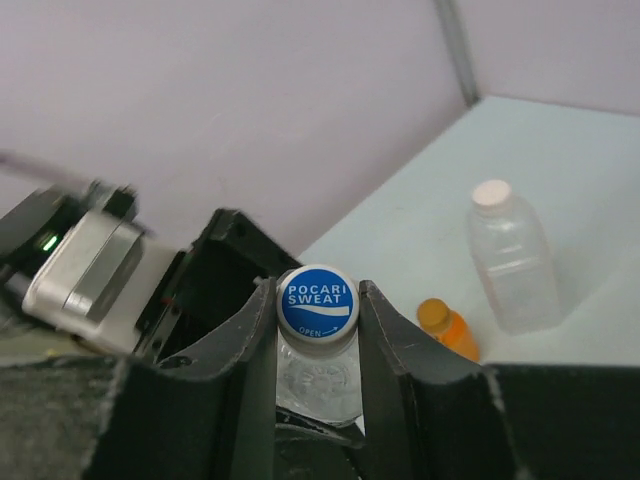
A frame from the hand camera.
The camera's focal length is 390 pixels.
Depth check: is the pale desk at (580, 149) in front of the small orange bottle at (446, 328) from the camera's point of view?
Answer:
no
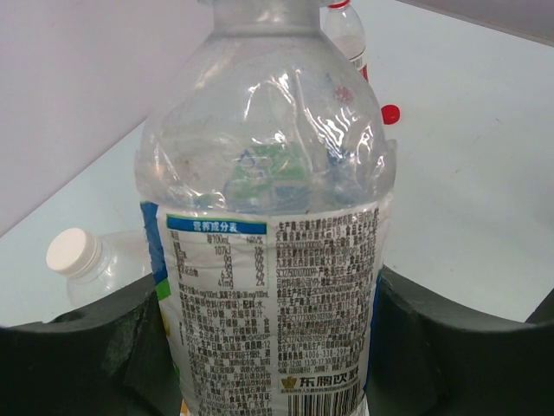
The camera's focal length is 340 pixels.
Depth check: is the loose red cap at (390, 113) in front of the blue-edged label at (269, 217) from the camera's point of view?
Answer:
no
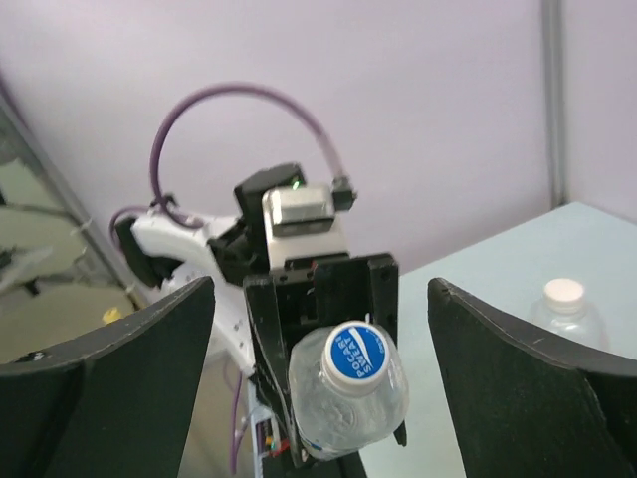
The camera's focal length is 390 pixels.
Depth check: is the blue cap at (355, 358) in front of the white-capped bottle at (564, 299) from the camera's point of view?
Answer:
yes
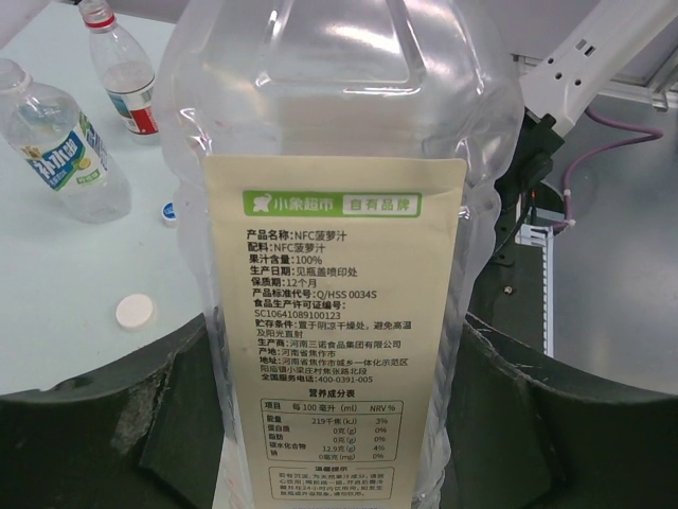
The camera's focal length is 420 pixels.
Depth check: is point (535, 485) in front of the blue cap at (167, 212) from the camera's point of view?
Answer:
yes
